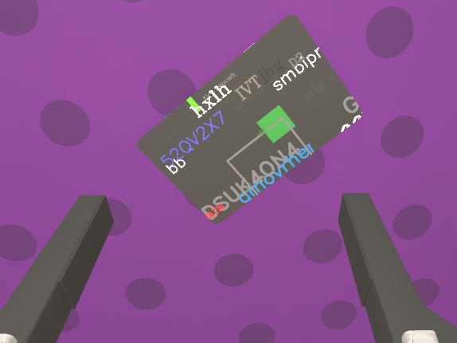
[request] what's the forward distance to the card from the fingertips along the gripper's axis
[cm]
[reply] 4.4 cm along the approach axis.
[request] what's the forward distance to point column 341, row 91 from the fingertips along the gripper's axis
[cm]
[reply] 4.9 cm along the approach axis.
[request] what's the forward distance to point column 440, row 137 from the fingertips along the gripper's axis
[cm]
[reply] 4.8 cm along the approach axis.
